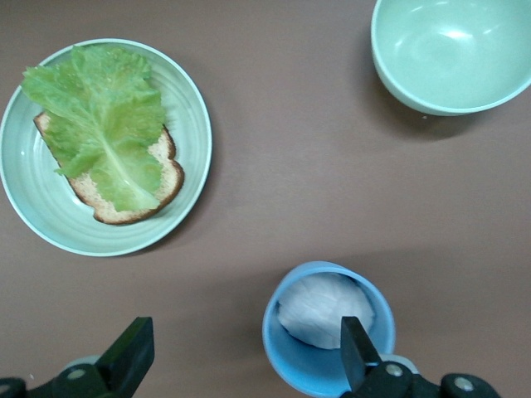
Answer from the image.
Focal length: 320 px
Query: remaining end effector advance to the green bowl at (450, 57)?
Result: I'd say 13.9 centimeters.
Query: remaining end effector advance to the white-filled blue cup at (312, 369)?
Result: I'd say 5.2 centimeters.
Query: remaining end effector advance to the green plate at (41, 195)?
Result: I'd say 14.4 centimeters.
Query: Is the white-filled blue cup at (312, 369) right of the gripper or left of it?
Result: My answer: right.
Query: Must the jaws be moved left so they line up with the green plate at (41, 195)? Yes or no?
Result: Yes.
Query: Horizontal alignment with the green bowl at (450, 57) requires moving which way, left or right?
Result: The answer is right.
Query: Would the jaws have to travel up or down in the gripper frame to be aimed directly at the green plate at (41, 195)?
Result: In gripper coordinates, pointing straight at the green plate at (41, 195) requires the gripper to move up.
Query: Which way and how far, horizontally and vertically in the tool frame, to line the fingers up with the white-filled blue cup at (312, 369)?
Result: You'd move 4.1 centimeters to the right and 5.8 centimeters down.
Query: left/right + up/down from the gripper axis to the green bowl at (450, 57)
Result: The sideways and vertical offset from the gripper's axis to the green bowl at (450, 57) is 17.4 centimeters to the right and 18.1 centimeters up.
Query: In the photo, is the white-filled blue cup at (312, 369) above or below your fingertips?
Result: The white-filled blue cup at (312, 369) appears below the fingertips in the photo.
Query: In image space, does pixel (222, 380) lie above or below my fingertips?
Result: Pixel (222, 380) appears below the fingertips in the image.
